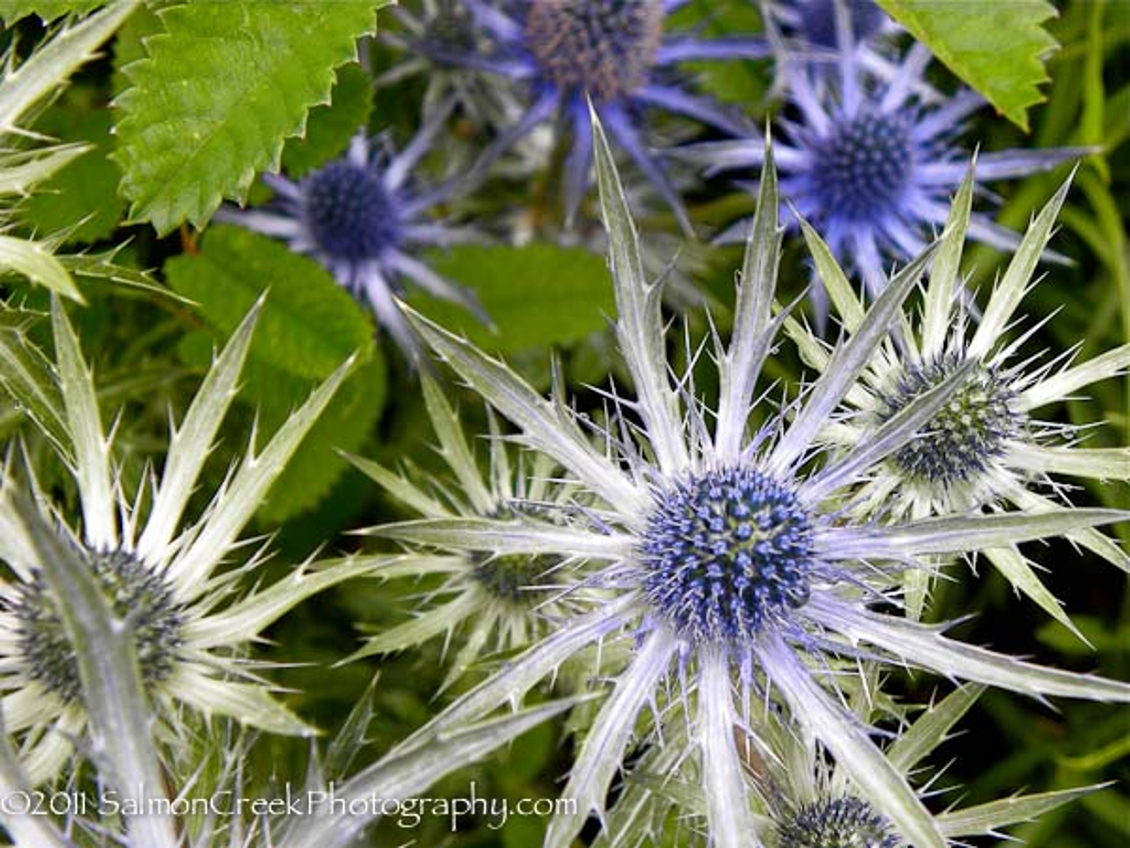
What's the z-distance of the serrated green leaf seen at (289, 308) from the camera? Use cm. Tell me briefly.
That's 26.5 cm.

